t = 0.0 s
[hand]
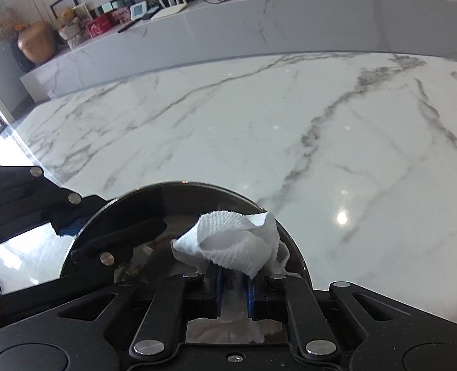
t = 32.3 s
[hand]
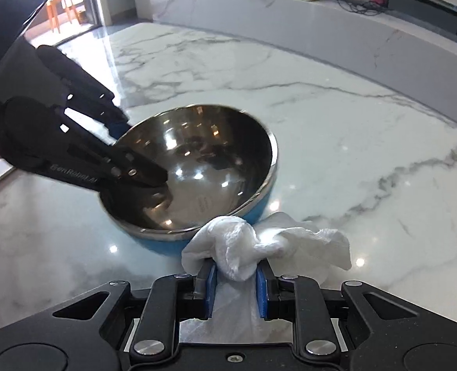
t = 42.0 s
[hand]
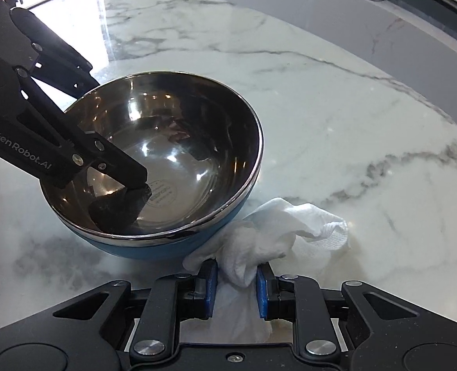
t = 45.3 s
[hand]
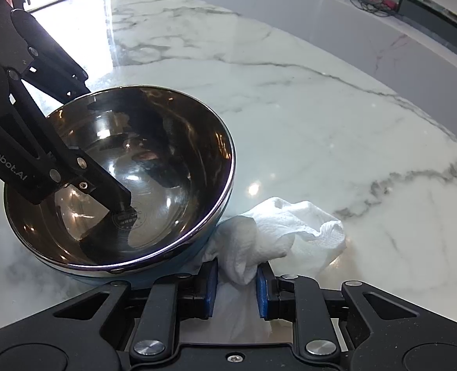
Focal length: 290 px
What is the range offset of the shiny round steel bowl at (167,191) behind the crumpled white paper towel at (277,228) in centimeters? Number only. 4.1
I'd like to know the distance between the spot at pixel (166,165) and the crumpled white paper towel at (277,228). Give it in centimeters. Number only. 8.3
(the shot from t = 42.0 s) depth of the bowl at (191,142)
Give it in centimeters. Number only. 19.0
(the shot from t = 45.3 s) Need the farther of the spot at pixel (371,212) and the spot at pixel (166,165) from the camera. spot at pixel (371,212)
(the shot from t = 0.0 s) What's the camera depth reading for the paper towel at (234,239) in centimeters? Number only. 10.7
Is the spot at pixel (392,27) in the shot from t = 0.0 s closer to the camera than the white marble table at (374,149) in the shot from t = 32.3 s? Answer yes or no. no
